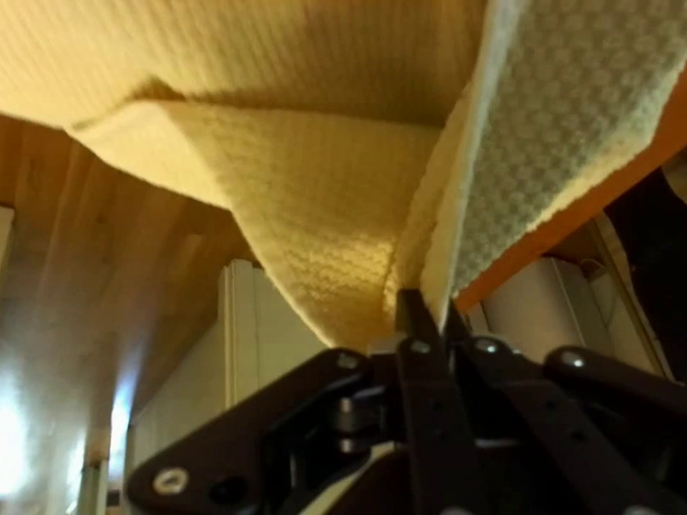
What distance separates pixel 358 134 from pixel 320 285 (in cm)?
5.5

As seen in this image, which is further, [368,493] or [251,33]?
[251,33]

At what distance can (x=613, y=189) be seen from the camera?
0.369m

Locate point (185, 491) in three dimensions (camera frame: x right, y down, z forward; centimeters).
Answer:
(-2.5, 3.7, 8.2)

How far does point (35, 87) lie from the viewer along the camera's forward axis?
19.9 cm

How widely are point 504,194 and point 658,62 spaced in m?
0.052

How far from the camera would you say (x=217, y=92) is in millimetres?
184

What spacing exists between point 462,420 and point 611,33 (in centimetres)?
11.3

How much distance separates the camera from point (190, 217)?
1748 mm

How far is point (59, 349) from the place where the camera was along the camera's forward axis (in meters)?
2.410

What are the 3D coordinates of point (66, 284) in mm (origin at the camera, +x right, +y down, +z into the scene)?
(-1054, 103, 1976)

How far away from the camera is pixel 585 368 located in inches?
4.59

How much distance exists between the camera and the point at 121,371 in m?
2.728

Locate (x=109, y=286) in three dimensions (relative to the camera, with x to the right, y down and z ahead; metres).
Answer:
(-0.914, 0.113, 2.026)

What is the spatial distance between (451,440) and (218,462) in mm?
39

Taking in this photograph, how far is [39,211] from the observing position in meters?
1.606

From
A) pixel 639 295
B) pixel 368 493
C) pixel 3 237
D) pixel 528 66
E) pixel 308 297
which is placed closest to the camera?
pixel 368 493

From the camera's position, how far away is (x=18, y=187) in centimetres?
150.4

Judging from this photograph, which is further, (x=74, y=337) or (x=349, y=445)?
(x=74, y=337)

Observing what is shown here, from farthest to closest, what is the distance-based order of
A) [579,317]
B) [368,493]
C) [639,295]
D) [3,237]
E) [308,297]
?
[579,317] → [3,237] → [639,295] → [308,297] → [368,493]

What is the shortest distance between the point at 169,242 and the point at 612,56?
1.833 metres

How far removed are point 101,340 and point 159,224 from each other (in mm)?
959

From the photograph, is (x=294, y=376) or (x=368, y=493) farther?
(x=294, y=376)
